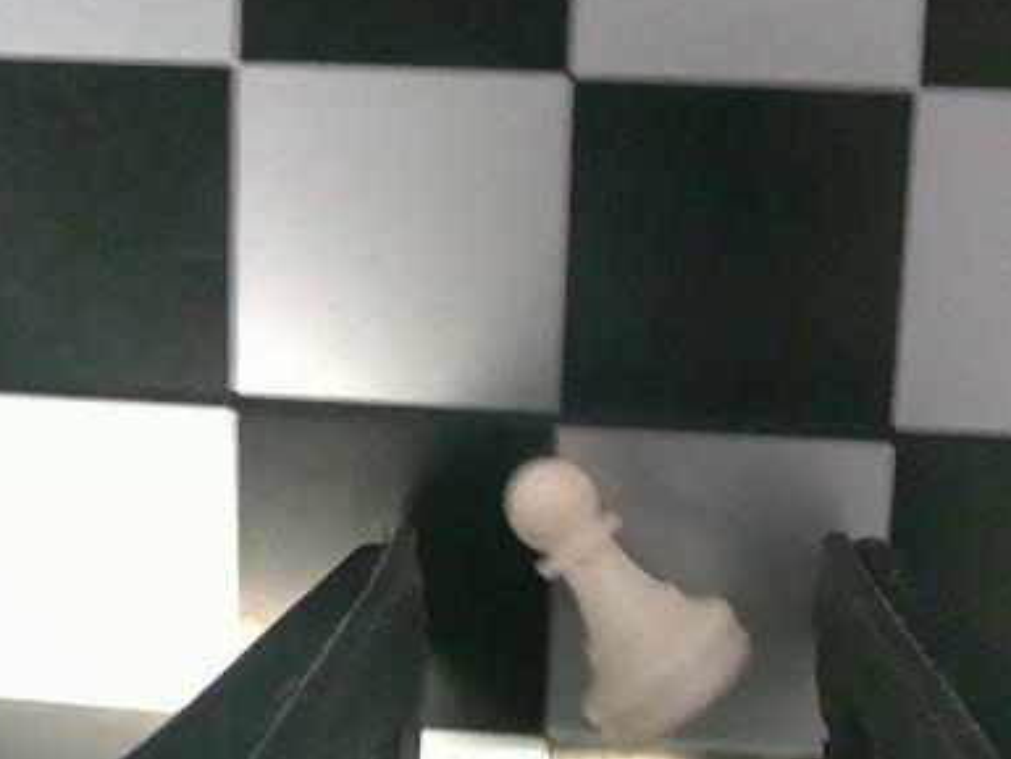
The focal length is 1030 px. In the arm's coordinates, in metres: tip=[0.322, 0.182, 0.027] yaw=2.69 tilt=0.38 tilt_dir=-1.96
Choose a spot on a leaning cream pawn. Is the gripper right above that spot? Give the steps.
Leaning cream pawn: pixel (615, 615)
Spot straight below the gripper: (620, 594)
Offset right in the picture ≈ 0.000 m
Offset up in the picture ≈ 0.001 m
Picture right, in the arm's axes = (cos(yaw), sin(yaw)) = (cos(2.69), sin(2.69)) = (-0.900, 0.436)
Picture up, in the arm's axes = (-sin(yaw), cos(yaw)) = (-0.436, -0.900)
Move = offset right · picture right + offset up · picture up = 0.000 · (-0.900, 0.436) + 0.001 · (-0.436, -0.900) = (0.000, -0.001) m
Target = tip + move = (0.322, 0.182) + (0.000, -0.001) = (0.322, 0.181) m
Length of the move = √(0.000² + (-0.001)²) = 0.001 m
Lined up (within 0.02 m)? 0.001 < 0.02, so yes
